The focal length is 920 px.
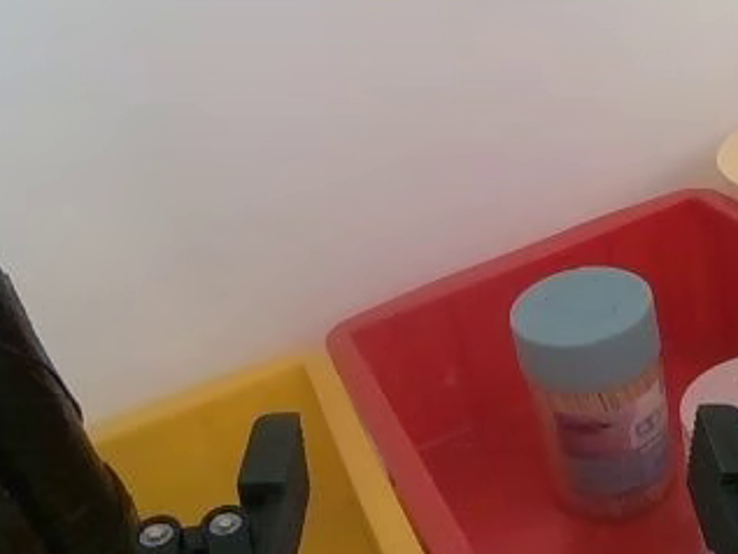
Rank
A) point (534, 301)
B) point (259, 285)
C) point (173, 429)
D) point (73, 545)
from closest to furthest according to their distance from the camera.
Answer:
point (73, 545) < point (534, 301) < point (173, 429) < point (259, 285)

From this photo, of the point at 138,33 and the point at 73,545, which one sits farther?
the point at 138,33

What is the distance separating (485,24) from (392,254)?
0.108 m

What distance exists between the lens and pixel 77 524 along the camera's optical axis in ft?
0.938

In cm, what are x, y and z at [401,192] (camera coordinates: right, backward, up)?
(1.5, -40.9, 3.7)

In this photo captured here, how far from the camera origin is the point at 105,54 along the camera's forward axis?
0.354 meters

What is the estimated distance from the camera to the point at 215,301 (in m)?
0.397

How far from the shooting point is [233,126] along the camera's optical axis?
377 millimetres

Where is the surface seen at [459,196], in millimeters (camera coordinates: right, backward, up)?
(42, -419, 36)

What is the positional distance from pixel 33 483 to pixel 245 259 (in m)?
0.143

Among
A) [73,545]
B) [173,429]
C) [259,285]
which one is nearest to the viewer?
[73,545]

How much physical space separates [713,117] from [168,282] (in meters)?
0.276

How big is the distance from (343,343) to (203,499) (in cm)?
8.4

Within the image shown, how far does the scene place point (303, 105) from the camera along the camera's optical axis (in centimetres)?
38.3

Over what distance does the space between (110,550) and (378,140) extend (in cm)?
19.7

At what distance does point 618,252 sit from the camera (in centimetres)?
39.9

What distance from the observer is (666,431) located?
1.078ft

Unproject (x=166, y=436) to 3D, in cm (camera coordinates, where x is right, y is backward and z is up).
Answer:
(-7.7, -36.2, -6.2)

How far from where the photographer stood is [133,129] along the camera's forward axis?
14.39 inches

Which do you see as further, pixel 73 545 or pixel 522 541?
pixel 522 541

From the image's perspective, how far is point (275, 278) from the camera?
1.318 ft
